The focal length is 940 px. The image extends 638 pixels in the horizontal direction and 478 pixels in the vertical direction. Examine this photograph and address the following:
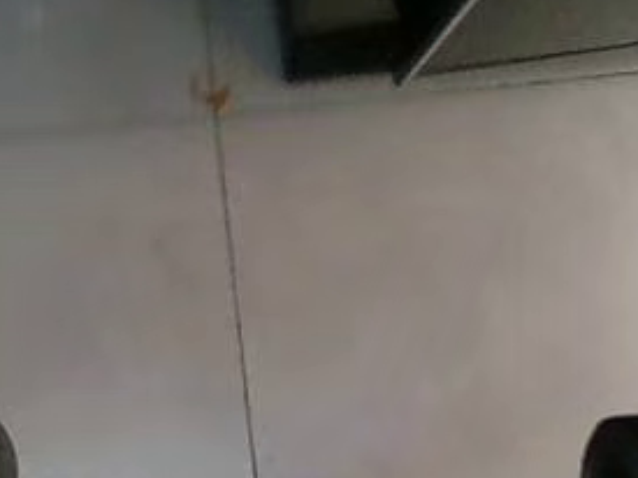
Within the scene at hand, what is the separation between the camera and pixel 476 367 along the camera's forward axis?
2.241ft

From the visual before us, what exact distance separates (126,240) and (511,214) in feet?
0.913

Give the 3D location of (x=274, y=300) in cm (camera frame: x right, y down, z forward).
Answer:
(-3.2, 4.5, 66.0)

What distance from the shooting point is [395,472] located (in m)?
0.660

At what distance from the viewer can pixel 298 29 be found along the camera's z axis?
62.5cm

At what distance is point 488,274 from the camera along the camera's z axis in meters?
0.695

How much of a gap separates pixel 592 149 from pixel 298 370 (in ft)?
0.894

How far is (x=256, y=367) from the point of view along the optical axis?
649 millimetres

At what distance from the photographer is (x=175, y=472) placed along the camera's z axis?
0.629 m

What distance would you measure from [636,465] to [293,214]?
0.580 metres

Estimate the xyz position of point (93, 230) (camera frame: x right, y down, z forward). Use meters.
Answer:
(-0.156, -0.005, 0.639)

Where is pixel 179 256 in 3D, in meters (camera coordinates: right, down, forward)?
(-0.098, 0.013, 0.648)

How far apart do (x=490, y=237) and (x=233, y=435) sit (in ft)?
0.768

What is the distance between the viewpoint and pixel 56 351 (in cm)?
62.5

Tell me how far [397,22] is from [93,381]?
1.017ft

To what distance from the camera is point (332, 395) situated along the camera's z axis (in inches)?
25.96

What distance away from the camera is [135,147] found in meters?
0.651

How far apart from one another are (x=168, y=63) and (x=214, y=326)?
186mm
